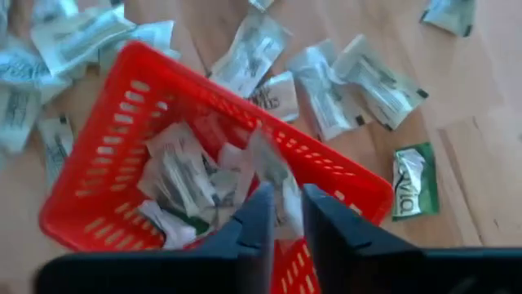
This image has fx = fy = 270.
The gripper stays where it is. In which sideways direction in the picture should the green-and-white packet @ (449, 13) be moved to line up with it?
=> left
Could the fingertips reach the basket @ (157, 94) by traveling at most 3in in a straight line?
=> nope
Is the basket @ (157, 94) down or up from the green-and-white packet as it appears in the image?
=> down
